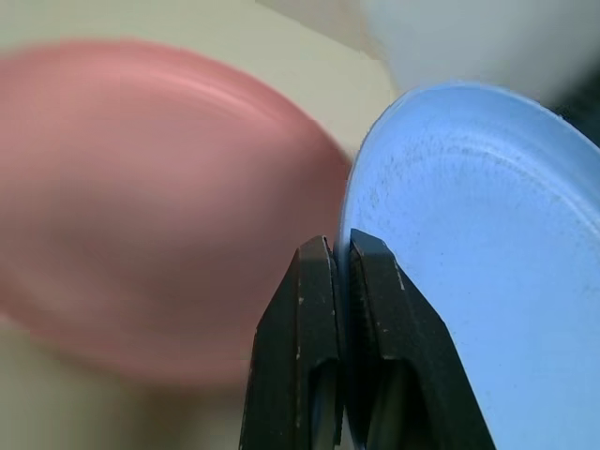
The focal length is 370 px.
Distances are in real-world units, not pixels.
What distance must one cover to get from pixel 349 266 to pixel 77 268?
0.110 metres

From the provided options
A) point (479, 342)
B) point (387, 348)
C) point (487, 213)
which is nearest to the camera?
point (387, 348)

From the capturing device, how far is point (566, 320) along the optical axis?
15.1 centimetres

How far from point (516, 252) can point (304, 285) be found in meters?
0.123

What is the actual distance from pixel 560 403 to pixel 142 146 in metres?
0.216

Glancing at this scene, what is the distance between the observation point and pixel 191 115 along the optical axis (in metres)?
0.234

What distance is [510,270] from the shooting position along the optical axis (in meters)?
0.148

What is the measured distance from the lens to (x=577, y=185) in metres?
0.190

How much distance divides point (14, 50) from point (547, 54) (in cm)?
108.3

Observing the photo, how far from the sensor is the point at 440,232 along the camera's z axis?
0.452 feet

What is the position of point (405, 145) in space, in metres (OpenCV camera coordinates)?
(0.041, -0.030, 0.143)

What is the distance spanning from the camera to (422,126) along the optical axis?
0.150 meters

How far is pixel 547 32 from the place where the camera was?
2.879 feet

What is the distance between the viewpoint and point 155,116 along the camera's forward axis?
218 millimetres

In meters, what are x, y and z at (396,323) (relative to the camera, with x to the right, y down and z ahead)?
(0.017, 0.017, 0.064)

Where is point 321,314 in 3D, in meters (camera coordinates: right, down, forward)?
(0.004, 0.016, 0.066)

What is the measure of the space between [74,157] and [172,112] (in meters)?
0.072

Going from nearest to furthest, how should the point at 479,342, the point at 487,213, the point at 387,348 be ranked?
the point at 387,348 → the point at 479,342 → the point at 487,213

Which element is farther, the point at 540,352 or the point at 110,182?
the point at 110,182

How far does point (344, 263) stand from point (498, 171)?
12.6 cm

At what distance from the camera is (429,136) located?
15.3 centimetres

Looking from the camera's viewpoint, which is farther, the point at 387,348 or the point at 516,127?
the point at 516,127

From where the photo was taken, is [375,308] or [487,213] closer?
[375,308]
